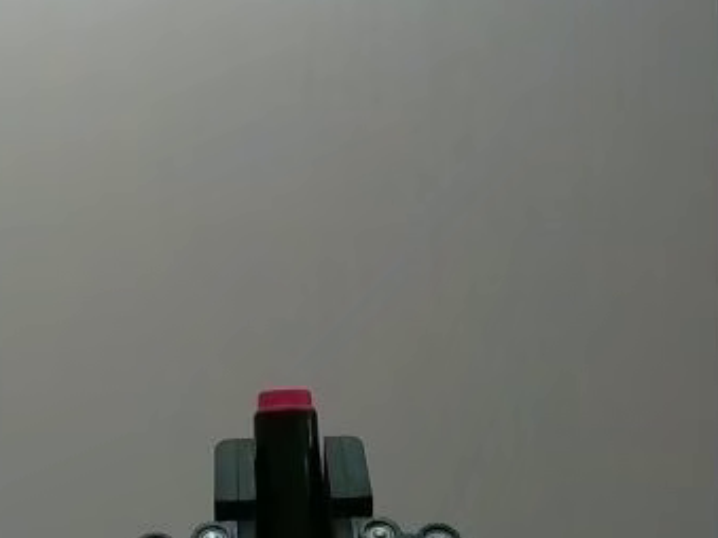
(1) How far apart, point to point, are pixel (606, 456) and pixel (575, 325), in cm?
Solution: It comes to 5.7 cm.
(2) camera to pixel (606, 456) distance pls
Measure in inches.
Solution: About 14.6 in from the camera.
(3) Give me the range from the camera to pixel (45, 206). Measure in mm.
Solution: I'd estimate 447 mm.
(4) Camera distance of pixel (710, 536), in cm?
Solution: Its depth is about 35.8 cm.
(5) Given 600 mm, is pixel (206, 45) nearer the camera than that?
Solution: Yep.
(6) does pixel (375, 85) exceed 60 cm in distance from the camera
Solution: Nope.
